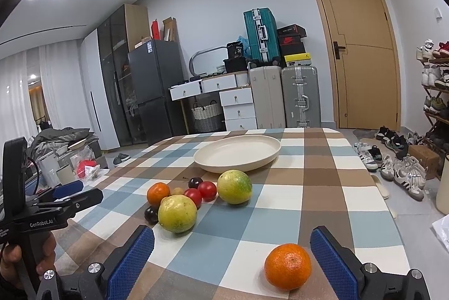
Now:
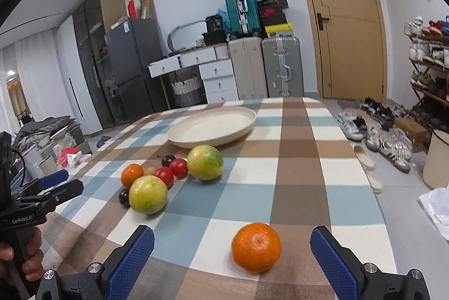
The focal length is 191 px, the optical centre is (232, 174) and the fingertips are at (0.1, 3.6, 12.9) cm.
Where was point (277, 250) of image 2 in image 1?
[309, 269]
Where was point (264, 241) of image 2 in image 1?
[298, 260]
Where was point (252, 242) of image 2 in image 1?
[287, 261]
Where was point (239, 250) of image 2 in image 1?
[274, 269]
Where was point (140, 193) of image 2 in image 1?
[171, 211]
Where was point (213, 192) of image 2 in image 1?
[242, 215]
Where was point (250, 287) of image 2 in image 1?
out of view
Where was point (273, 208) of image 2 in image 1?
[300, 232]
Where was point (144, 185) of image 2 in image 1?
[175, 203]
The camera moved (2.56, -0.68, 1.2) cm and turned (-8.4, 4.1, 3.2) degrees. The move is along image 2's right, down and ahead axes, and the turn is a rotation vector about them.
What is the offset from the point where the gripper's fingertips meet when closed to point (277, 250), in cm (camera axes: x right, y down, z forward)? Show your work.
Match in image 1: (309, 269)
Lens distortion: too large to triangulate
Depth by eye ≈ 16.8 cm
Right of the camera ≈ 4.3 cm
Down from the camera ≈ 7.2 cm
Offset = (right, down, depth) - fingertips = (4.3, 7.2, 16.8) - (0.1, 3.6, 12.9) = (4.2, 3.6, 3.9) cm
Would the fingertips close on that exact spot? no
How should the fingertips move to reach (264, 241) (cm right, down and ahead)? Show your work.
Match in image 1: (298, 260)
Lens distortion: too large to triangulate
Depth by eye ≈ 16.7 cm
Right of the camera ≈ 3.0 cm
Down from the camera ≈ 6.2 cm
Offset = (right, down, depth) - fingertips = (3.0, 6.2, 16.7) - (0.1, 3.6, 12.9) = (2.9, 2.6, 3.8) cm
Would the fingertips close on that exact spot? no
